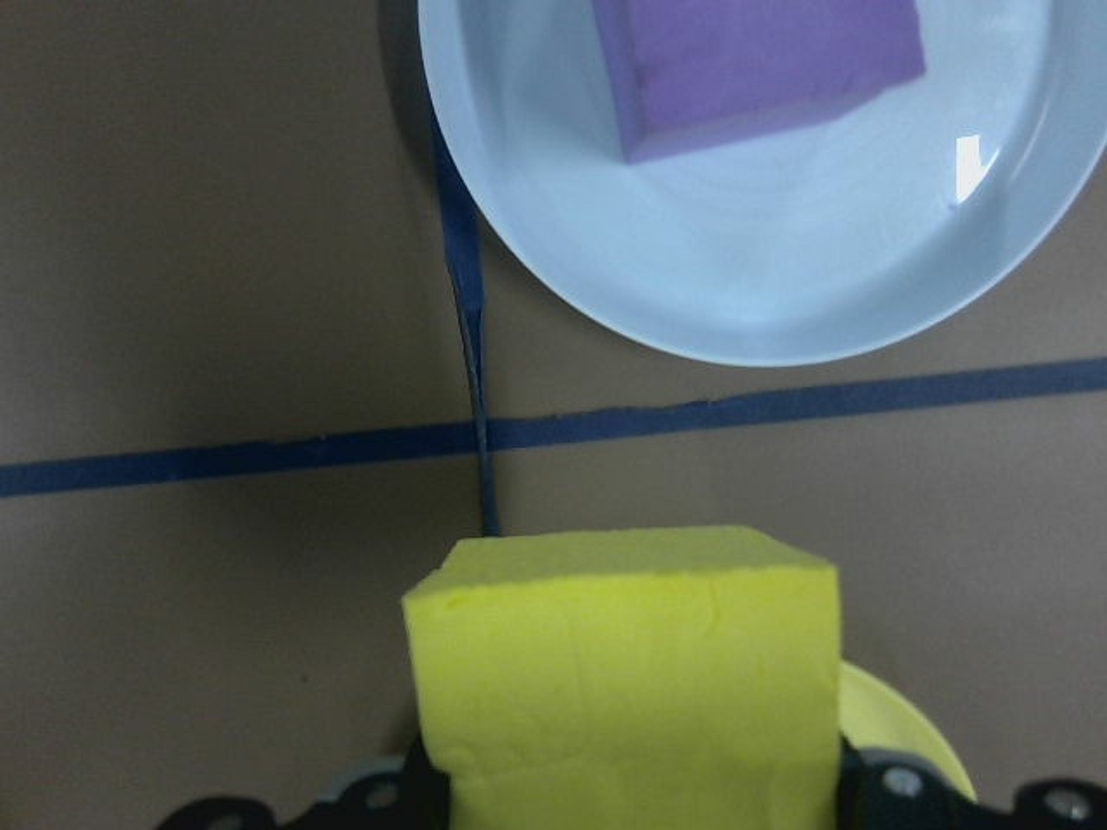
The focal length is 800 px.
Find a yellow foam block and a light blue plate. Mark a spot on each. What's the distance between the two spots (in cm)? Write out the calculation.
Yellow foam block: at (625, 678), depth ≈ 11.9 cm
Light blue plate: at (827, 241), depth ≈ 23.1 cm
Offset across the image ≈ 11.2 cm
Depth offset = 23.1 - 11.9 = 11.2 cm
Straight-line distance = √(offset across the image² + depth offset²) = √(11.2² + 11.2²) = 15.8 cm
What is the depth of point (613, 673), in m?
0.119
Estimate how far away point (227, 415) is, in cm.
24.7
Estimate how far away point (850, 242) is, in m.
0.231
